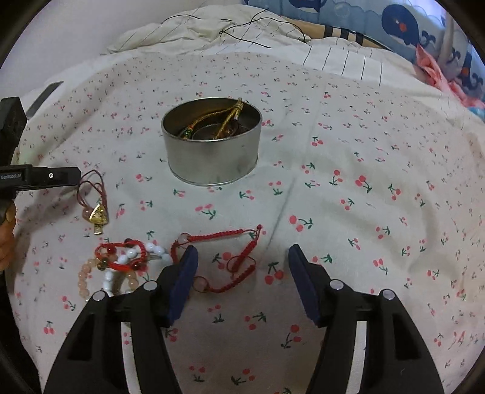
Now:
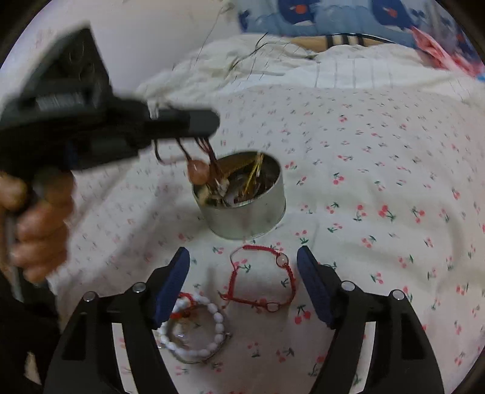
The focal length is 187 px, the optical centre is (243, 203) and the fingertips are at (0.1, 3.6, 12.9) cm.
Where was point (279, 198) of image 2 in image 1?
[254, 146]
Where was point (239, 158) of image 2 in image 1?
[216, 105]
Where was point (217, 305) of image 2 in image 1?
[173, 256]
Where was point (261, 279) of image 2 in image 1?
[227, 228]
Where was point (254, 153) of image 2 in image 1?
[234, 101]
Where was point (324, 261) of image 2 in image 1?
[301, 216]
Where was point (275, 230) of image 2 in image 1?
[245, 179]
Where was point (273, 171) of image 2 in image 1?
[249, 124]
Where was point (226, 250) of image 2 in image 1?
[189, 193]
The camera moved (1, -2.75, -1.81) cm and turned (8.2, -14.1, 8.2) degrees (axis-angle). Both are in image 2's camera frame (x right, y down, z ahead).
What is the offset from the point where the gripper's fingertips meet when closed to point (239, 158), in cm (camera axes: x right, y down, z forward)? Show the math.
Same point in image 1: (216, 105)
Lens distortion: too large to triangulate
Depth ≈ 23.1 cm
Right of the camera = (x - centre x) · depth / focal length = (239 - 243) · 23.1 / 187 = -0.5 cm
Down from the camera = (y - centre y) · depth / focal length = (158 - 203) · 23.1 / 187 = -5.6 cm
Offset = (right, down, depth) - fingertips = (-0.5, -5.6, 23.1) - (0.1, 3.6, 12.9) = (-0.6, -9.2, 10.2) cm
Between the fingers? no
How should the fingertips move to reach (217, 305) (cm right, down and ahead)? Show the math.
Same point in image 1: (173, 256)
Lens distortion: too large to triangulate
Depth ≈ 15.1 cm
Right of the camera ≈ -2.4 cm
Down from the camera ≈ 9.2 cm
Offset = (right, down, depth) - fingertips = (-2.4, 9.2, 15.1) - (0.1, 3.6, 12.9) = (-2.5, 5.6, 2.2) cm
Between the fingers? no
